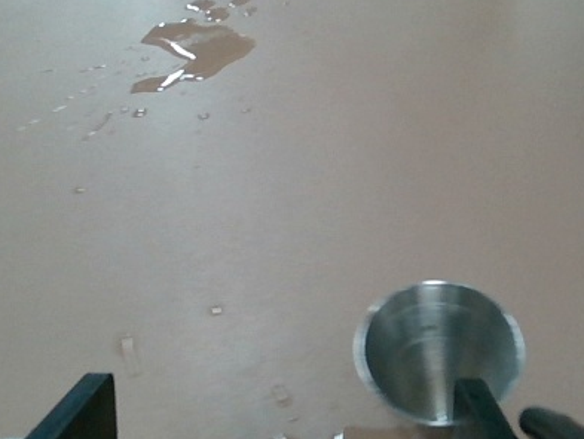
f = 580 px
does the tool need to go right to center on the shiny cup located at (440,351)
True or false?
true
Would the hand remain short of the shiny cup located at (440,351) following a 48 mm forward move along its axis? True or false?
false
